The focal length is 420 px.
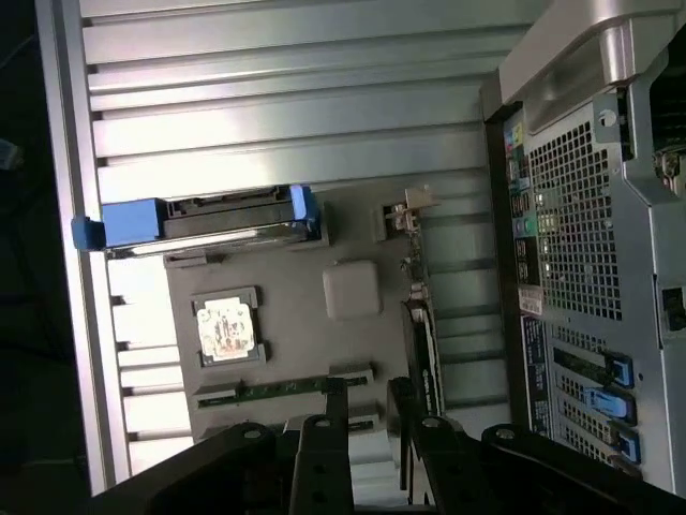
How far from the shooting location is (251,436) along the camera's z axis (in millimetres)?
102

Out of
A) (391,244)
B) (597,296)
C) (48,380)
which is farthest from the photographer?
(48,380)

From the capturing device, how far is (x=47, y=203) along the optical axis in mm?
1147

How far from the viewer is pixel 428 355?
11.14 inches

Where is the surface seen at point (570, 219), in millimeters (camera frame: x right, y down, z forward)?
(144, -27, 263)

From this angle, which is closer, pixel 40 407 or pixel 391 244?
pixel 391 244

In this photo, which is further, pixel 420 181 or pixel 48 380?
pixel 48 380

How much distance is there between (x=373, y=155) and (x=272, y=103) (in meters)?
0.097

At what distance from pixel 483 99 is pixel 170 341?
1.086ft

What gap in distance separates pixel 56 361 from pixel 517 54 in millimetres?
1325

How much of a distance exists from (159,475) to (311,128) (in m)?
0.319

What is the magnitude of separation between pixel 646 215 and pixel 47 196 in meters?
1.355

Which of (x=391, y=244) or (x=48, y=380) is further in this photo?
(x=48, y=380)

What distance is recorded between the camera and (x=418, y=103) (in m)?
0.361

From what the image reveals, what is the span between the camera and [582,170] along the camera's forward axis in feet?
0.800

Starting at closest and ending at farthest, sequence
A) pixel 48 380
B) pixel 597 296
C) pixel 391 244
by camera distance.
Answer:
pixel 597 296
pixel 391 244
pixel 48 380

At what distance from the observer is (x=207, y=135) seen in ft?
1.179

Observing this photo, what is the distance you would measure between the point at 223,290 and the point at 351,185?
0.138m

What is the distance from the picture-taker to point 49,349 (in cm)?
115.7

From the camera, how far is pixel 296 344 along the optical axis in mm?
355

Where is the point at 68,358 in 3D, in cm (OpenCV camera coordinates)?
(-75.6, 26.5, 115.2)

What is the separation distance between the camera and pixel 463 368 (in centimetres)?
36.7

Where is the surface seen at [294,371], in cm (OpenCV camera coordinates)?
(-4.0, 9.2, 35.6)
